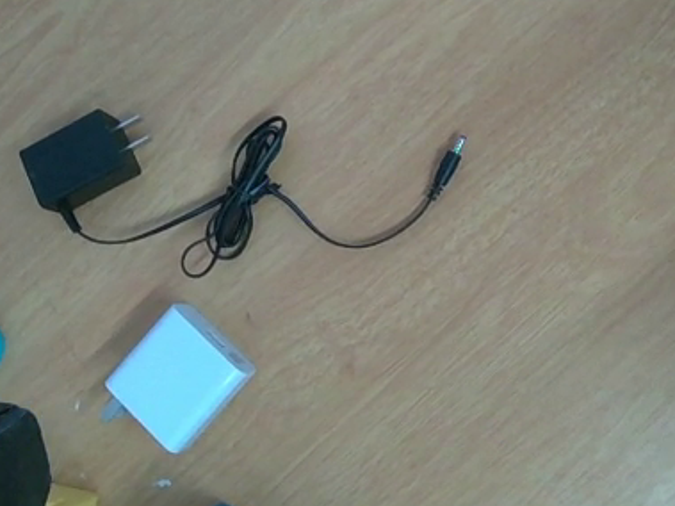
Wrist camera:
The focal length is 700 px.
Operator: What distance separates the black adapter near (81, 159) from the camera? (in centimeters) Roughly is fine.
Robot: The image puts the black adapter near (81, 159) at a depth of 36 centimetres.
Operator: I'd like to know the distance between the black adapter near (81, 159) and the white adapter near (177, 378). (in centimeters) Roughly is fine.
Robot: The distance separating the black adapter near (81, 159) and the white adapter near (177, 378) is roughly 12 centimetres.
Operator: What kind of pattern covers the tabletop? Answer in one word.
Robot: Woodgrain
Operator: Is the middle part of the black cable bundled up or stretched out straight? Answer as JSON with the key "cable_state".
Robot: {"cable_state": "bundled up"}
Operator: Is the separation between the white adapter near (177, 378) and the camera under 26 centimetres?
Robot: No
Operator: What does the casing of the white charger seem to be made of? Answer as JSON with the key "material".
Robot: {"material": "plastic"}
